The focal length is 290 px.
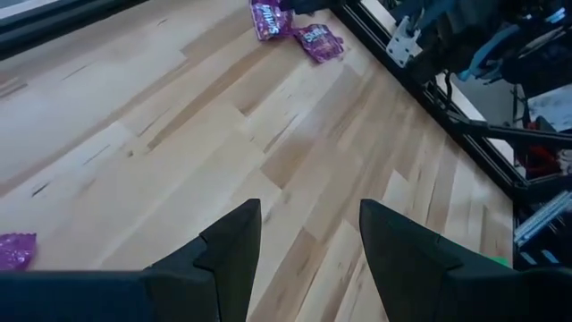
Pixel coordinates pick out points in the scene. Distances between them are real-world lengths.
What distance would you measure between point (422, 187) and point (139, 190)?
0.428 metres

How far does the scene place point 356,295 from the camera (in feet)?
1.132

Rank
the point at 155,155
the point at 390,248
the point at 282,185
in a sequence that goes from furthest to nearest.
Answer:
1. the point at 282,185
2. the point at 155,155
3. the point at 390,248

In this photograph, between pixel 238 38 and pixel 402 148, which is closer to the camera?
pixel 238 38

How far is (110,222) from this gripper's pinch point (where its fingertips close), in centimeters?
21.6

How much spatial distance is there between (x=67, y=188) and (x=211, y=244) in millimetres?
241

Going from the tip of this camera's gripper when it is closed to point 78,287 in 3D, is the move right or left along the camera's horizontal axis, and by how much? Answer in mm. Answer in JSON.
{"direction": "left", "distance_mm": 35}

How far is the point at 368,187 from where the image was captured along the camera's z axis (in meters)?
0.424

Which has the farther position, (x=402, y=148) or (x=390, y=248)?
(x=402, y=148)

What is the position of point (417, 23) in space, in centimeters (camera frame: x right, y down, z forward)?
(29.0, -31.2, 64.1)

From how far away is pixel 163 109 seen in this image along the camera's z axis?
0.310m

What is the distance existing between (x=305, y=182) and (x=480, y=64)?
1.902 metres

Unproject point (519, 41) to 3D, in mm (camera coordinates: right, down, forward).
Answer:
(1244, -654, 1536)

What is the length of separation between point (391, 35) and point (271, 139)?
1.347 ft

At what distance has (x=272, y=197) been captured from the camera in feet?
1.106

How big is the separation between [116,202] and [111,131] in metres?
0.071

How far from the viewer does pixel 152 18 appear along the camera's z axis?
1.131 ft

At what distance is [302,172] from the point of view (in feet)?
1.226

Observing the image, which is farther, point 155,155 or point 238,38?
point 238,38

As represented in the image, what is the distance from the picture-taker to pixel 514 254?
55.9 centimetres

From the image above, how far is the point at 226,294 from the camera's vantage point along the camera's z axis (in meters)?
0.065

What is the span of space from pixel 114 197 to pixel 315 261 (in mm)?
219

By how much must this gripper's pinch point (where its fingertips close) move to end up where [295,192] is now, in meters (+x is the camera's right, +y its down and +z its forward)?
(-0.001, 0.017, 0.247)

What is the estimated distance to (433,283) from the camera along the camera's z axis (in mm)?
63

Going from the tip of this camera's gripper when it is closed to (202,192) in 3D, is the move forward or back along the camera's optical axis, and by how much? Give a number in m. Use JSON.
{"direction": "forward", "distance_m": 0.188}

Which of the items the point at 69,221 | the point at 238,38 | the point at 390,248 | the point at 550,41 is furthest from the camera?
the point at 550,41

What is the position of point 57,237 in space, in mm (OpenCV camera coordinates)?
(-182, 58, 226)
